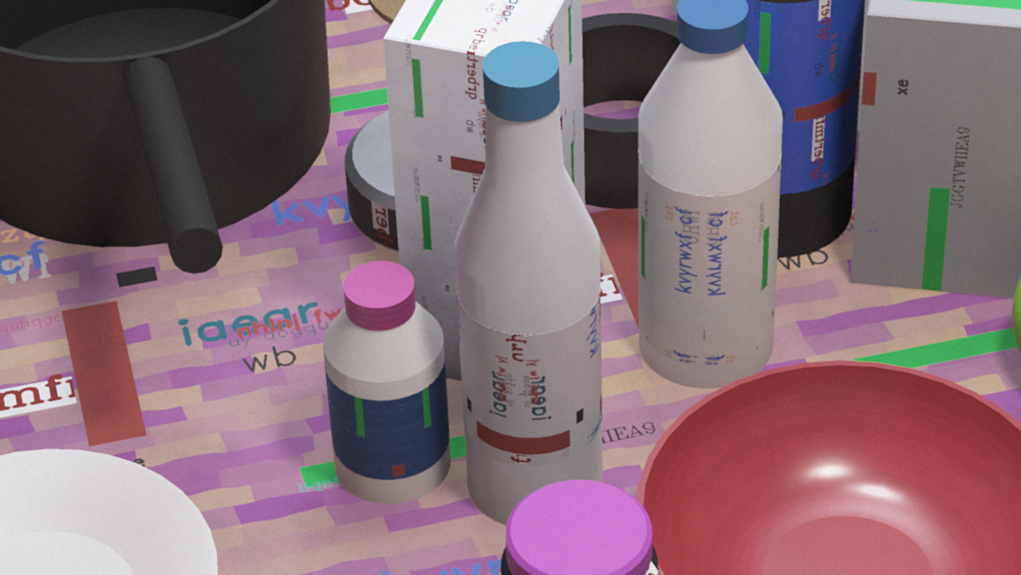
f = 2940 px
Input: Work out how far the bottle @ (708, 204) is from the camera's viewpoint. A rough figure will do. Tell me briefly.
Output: From the viewpoint of this photo, the bottle @ (708, 204) is 1.3 meters away.
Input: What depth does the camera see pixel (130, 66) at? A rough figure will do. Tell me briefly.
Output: Pixel (130, 66) is at a depth of 1.4 meters.
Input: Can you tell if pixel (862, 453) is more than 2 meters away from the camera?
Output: no
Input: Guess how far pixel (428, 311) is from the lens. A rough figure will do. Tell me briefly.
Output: Pixel (428, 311) sits 1.3 meters from the camera.
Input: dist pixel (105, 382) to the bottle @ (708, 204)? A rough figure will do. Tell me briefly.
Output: Measured point to point, pixel (105, 382) and the bottle @ (708, 204) are 0.3 meters apart.
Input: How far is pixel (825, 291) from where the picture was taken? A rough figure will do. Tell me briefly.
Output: The camera sees pixel (825, 291) at a depth of 1.4 meters.
